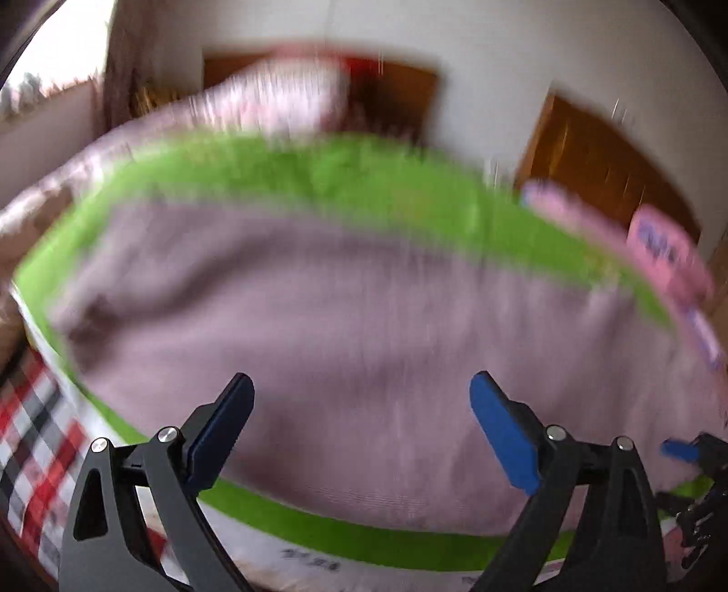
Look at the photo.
point (551,115) distance from viewpoint ... 39 inches
point (253,116) camera depth ... 35 inches
range offset point (510,211) behind point (498,513) ... 12 inches
lens-to-point (527,427) distance ... 3 inches
